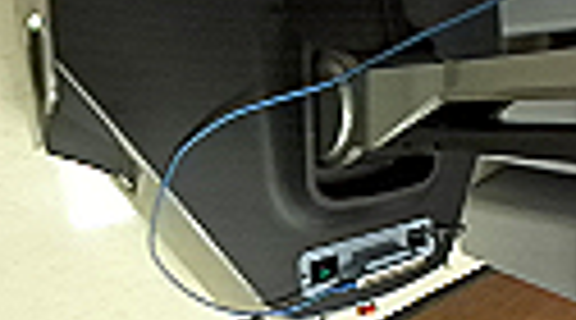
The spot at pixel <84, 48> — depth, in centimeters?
39.1cm
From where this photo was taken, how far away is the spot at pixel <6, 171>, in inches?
25.5in
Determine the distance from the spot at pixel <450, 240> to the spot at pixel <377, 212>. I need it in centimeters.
15.5cm
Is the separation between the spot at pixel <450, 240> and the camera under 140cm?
yep
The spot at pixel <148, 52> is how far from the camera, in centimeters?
40.9cm
